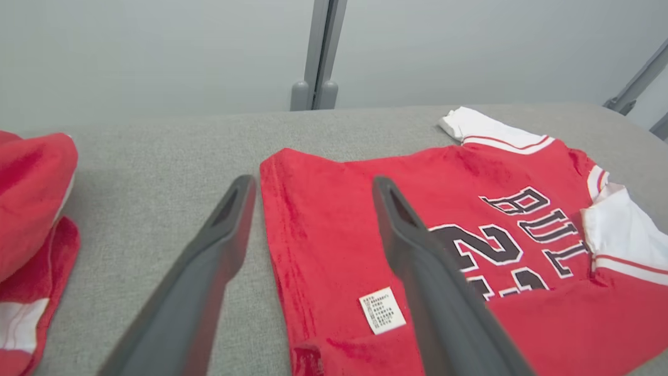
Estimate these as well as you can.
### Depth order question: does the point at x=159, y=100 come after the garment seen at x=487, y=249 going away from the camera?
Yes

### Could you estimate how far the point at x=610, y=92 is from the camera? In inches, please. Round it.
40 inches

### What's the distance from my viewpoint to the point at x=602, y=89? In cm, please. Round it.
99 centimetres

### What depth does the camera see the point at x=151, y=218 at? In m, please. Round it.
0.26 metres

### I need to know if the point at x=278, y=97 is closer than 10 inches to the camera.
No

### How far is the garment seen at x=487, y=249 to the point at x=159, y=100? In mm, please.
668 millimetres

